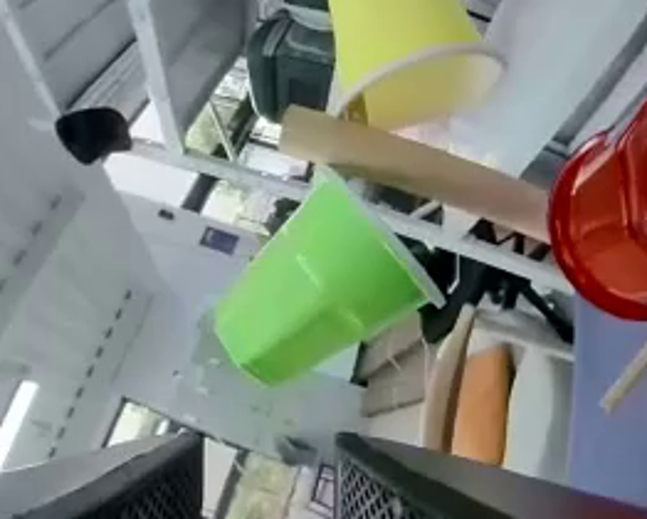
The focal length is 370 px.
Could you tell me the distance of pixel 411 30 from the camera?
12.4 cm

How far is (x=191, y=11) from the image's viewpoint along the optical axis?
31.05 inches

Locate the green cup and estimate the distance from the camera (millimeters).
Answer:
[317,282], 132 millimeters

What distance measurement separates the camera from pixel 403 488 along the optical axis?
7.7 cm

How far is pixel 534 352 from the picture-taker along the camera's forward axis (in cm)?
102.8

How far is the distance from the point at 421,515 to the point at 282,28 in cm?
93.9

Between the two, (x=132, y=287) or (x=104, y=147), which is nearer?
(x=104, y=147)

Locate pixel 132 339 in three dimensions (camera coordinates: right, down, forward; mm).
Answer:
(-2081, 899, 3714)

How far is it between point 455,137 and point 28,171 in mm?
2402

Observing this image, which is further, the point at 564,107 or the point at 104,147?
the point at 104,147

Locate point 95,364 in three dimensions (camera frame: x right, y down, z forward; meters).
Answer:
(-2.451, 1.165, 3.514)

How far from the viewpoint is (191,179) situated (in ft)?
16.19

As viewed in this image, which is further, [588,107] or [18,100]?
[18,100]

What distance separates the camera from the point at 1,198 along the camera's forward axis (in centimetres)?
173.5

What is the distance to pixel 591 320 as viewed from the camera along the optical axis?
1.223ft

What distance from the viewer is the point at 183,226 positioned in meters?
4.46

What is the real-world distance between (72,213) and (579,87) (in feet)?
9.13

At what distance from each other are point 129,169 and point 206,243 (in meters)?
1.80
